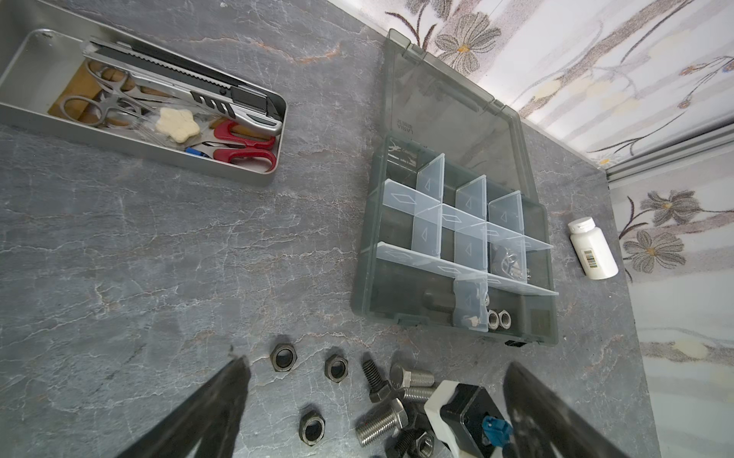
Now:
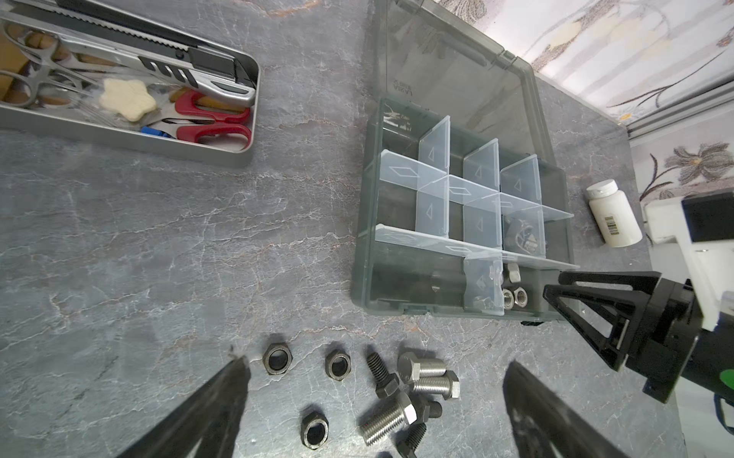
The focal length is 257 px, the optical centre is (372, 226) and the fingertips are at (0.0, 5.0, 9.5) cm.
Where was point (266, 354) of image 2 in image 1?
[274, 352]
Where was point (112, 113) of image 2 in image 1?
[164, 135]
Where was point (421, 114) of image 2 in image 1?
[420, 150]
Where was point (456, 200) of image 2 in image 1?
[448, 226]
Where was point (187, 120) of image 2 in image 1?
[222, 143]
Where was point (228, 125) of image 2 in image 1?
[256, 150]
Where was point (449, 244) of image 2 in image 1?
[441, 264]
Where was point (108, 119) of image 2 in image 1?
[160, 140]
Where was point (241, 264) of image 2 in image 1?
[257, 270]
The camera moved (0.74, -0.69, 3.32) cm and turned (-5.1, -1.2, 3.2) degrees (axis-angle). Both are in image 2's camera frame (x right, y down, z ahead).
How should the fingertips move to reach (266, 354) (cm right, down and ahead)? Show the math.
Match in image 1: (274, 352)
Lens distortion: small
Corrected for the turn = (274, 352) rotated by (5.1, 1.2, -3.2) degrees = (290, 329)
Shift in y = 329 - 354 = -25 px
Pixels from centre = 329 - 226 = 103 px
Depth = (focal length * move down - pixels from centre * move ahead) / shift = (257 * (-0.69) - 103 * 3.32) / (-25) = (-177.33 - 341.96) / (-25) = -519.29 / (-25) = 20.8 cm
Right of the camera ~ -8.7 cm
Down from the camera ~ 9.8 cm
Offset = (right, down, depth) - fingertips = (-8.7, 9.8, 20.8) - (0.0, 5.0, 9.5) = (-8.7, 4.8, 11.3) cm
Is that point where the fingertips would close? no
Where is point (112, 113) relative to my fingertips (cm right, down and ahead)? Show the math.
Match in image 1: (164, 135)
Lens distortion: small
Corrected for the turn = (164, 135) rotated by (5.1, 1.2, -3.2) degrees = (160, 122)
Shift in x = 160 - 112 = 48 px
Pixels from centre = 160 - 372 = -212 px
Depth = (focal length * move right - pixels from centre * move ahead) / shift = (257 * 0.74 - (-212) * 3.32) / 48 = (190.18 - (-703.84)) / 48 = 894.02 / 48 = 18.6 cm
Right of the camera ~ -19.0 cm
Down from the camera ~ -7.7 cm
Offset = (right, down, depth) - fingertips = (-19.0, -7.7, 18.6) - (0.0, 5.0, 9.5) = (-19.0, -12.7, 9.1) cm
Is that point where the fingertips would close? no
